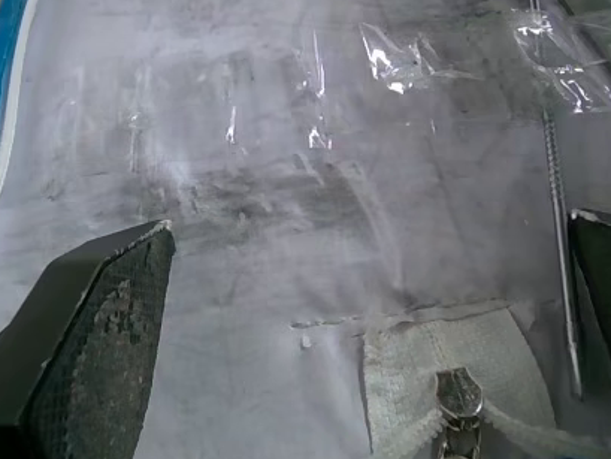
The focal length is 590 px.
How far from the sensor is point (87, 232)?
4.51 inches

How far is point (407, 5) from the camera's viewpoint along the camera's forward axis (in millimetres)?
149

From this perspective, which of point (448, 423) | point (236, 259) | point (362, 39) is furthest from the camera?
point (362, 39)

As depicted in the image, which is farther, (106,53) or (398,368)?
(106,53)

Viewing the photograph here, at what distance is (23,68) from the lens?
0.143m

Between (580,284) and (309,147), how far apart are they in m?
0.057

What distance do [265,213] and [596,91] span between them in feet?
0.248

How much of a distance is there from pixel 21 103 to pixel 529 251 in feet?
0.379

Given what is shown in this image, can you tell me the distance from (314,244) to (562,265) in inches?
1.73

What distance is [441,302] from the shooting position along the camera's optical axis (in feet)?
0.334

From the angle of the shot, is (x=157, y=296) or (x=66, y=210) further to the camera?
(x=66, y=210)

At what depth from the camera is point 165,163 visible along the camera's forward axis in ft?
0.402

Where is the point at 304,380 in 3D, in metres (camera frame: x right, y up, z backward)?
(0.000, -0.024, -0.096)

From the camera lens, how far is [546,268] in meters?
0.103

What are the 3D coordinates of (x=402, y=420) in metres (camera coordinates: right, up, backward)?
(0.015, -0.028, -0.090)

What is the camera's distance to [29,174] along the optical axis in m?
0.123

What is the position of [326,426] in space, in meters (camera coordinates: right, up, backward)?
(0.003, -0.030, -0.091)

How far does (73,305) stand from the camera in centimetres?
6.7

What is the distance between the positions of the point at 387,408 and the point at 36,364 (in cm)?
5.2

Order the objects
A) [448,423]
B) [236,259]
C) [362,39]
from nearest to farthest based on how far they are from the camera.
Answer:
[448,423]
[236,259]
[362,39]

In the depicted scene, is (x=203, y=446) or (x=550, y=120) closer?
(x=203, y=446)

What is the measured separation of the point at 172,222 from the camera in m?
0.114
